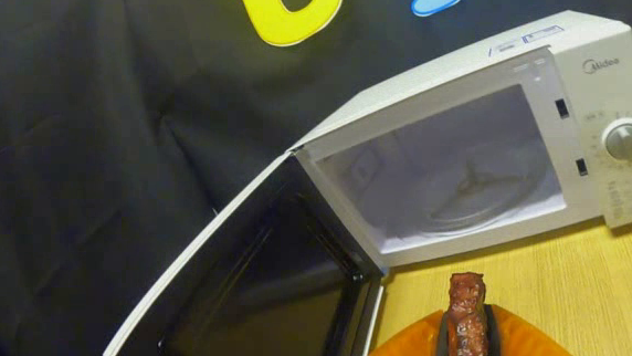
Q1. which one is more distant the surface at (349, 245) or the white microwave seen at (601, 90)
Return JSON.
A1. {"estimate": "surface at (349, 245)"}

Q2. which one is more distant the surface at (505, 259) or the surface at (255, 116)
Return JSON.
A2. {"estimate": "surface at (255, 116)"}

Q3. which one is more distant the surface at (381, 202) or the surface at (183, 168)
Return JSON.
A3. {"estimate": "surface at (183, 168)"}

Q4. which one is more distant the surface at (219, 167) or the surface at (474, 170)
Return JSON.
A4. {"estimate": "surface at (219, 167)"}

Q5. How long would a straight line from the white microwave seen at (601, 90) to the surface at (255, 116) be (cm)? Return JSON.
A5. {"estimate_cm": 84.3}

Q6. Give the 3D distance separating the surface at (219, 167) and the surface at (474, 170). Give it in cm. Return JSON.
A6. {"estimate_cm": 79.3}

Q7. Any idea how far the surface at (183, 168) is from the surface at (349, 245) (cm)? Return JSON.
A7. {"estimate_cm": 81.9}

